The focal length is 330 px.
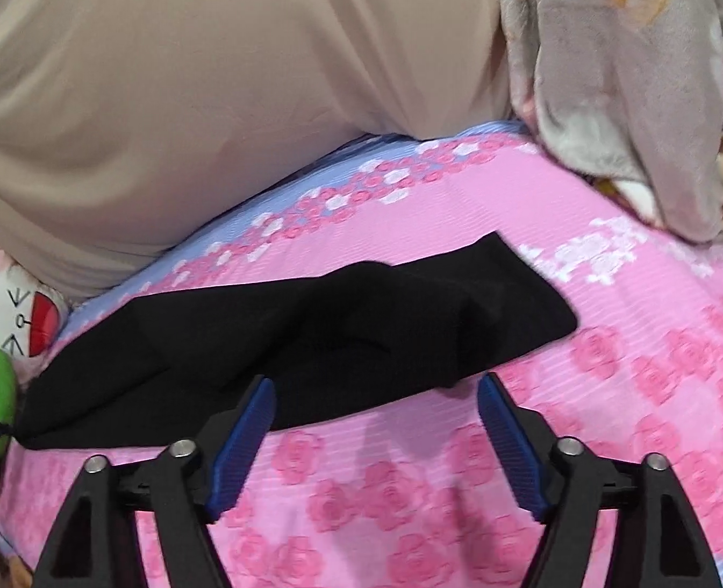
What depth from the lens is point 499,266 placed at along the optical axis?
22.8 cm

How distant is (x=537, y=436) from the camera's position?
75 millimetres

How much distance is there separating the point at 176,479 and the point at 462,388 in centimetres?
15.5

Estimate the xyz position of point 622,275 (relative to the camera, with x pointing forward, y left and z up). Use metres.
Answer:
(0.179, -0.180, 0.013)

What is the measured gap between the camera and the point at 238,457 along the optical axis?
8.0cm

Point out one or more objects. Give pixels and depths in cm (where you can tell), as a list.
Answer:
- grey flowered blanket (643, 95)
- pink flowered bed cover (616, 418): 12.2 cm
- black pants (288, 332)
- beige curtain (186, 95): 36.8 cm

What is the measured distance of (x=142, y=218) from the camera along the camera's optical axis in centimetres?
52.3

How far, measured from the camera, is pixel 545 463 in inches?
2.58

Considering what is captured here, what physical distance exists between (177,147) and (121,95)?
0.14 m

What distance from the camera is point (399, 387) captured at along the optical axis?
0.629 ft

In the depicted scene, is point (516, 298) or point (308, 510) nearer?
point (308, 510)

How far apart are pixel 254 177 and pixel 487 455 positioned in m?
0.54

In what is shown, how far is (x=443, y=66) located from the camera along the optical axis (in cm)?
40.8

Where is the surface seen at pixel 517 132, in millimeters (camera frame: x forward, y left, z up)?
(411, -226, 238)

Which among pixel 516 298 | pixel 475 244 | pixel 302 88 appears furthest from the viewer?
pixel 302 88

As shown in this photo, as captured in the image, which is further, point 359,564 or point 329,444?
point 329,444

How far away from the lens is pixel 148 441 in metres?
0.23
